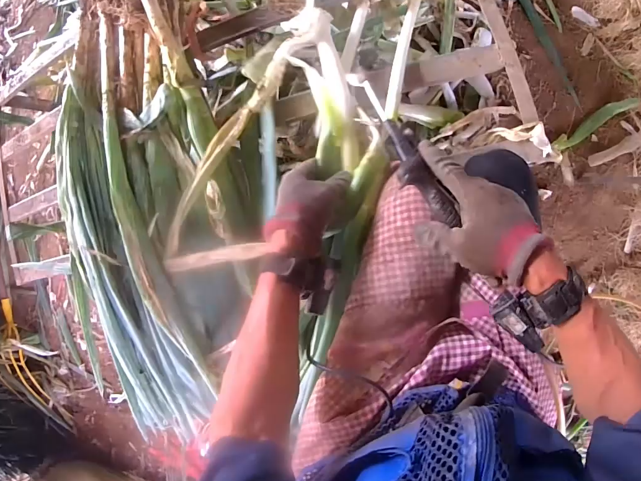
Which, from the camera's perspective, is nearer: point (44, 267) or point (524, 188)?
point (524, 188)

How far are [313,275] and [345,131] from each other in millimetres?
199

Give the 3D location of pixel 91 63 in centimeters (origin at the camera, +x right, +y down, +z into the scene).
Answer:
(-40.1, -30.6, 52.7)

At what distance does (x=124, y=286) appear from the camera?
22.12 inches

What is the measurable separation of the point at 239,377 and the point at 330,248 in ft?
0.68

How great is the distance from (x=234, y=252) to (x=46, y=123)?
1.862 feet

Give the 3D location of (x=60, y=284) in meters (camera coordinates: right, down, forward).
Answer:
(-0.830, 0.161, 1.012)

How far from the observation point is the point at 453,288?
442mm

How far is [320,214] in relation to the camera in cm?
43.0

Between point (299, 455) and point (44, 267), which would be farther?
point (44, 267)

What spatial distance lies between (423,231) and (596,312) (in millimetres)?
196

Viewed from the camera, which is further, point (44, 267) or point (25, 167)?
point (25, 167)

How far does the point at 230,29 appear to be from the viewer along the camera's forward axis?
0.55 meters

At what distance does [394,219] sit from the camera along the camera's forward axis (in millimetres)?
436

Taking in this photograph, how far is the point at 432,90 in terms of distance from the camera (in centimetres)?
74.1

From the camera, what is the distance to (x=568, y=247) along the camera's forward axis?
75.0 centimetres

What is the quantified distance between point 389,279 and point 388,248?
0.116ft

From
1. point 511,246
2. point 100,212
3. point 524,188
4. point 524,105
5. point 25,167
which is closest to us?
point 511,246

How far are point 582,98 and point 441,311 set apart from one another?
2.227 ft

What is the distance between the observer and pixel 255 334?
35.6cm

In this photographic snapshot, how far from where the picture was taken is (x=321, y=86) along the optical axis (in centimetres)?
48.7

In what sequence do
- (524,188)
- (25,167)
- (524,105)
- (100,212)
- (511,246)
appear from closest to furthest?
1. (511,246)
2. (524,188)
3. (524,105)
4. (100,212)
5. (25,167)

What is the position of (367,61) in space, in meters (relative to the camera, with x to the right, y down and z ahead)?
(0.107, -0.382, 0.748)
